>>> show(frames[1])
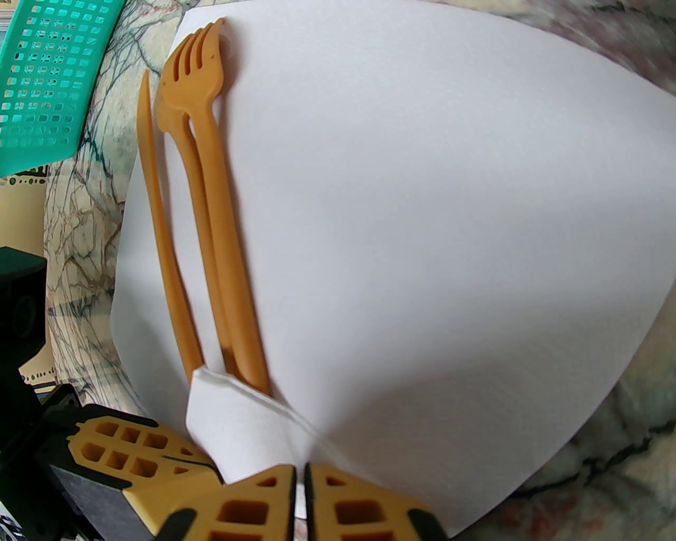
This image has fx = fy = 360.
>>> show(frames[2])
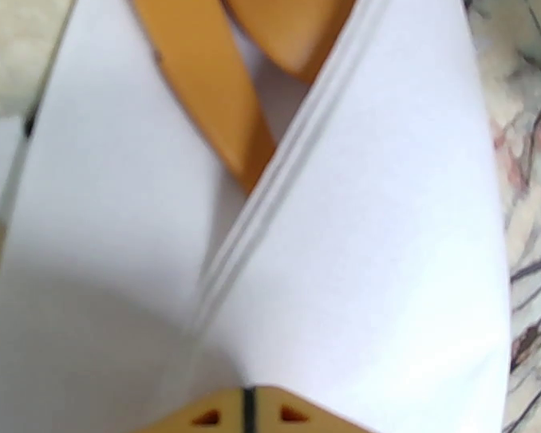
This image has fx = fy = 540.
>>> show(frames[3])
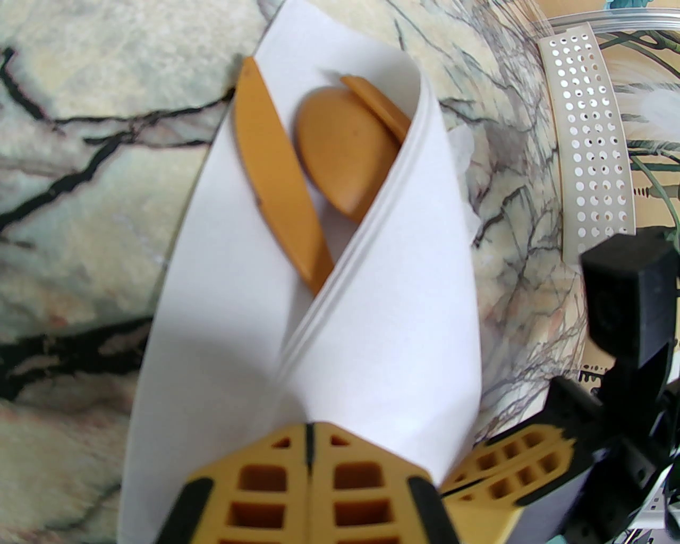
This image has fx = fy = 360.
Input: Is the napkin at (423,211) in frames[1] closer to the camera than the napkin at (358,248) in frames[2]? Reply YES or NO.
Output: YES
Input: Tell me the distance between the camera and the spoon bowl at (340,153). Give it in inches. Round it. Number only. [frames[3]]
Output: 3
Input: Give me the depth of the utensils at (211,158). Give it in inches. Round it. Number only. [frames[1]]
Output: 4
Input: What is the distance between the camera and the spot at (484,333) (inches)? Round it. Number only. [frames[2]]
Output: 5
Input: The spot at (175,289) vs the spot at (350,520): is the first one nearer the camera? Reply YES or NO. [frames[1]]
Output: NO
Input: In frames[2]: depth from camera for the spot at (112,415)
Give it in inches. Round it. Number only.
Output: 3
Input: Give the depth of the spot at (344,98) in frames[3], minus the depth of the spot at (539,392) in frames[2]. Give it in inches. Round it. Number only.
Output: -5
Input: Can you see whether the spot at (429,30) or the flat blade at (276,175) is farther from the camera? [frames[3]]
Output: spot at (429,30)
